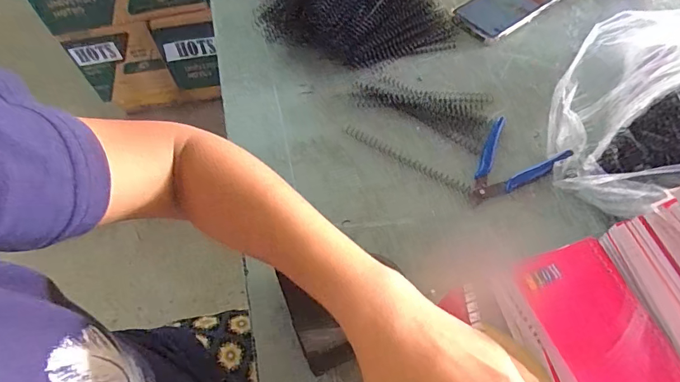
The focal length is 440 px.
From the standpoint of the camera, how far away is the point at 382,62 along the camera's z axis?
22.64 inches

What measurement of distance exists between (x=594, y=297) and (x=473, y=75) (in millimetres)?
318

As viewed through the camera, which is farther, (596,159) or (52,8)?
(52,8)

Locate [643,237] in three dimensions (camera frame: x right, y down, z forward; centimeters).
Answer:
(23.3, 3.5, 34.2)

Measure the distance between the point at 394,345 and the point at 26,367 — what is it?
7.34 inches

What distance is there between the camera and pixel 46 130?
258mm

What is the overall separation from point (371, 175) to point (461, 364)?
0.967 feet

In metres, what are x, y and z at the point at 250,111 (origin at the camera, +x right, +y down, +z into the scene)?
(-0.114, -0.102, 0.567)

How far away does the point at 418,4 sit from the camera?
604 millimetres

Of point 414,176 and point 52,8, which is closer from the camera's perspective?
point 414,176

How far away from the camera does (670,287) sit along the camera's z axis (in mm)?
328

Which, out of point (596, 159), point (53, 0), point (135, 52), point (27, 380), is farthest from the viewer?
point (135, 52)

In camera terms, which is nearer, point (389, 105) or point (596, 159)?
point (596, 159)

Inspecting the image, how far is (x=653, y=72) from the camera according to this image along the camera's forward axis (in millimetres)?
490

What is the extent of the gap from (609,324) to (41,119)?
40.9 centimetres

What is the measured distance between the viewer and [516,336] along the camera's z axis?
0.33m

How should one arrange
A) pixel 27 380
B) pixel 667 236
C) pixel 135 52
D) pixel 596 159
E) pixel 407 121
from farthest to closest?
1. pixel 135 52
2. pixel 407 121
3. pixel 596 159
4. pixel 667 236
5. pixel 27 380

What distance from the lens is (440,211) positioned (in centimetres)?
46.2

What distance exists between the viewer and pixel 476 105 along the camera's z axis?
0.54 metres

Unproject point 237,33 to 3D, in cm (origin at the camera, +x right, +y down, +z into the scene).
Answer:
(-14.8, -22.8, 64.2)

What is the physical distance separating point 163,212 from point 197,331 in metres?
0.25

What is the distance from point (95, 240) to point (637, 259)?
4.882 feet

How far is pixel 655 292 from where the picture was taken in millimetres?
343
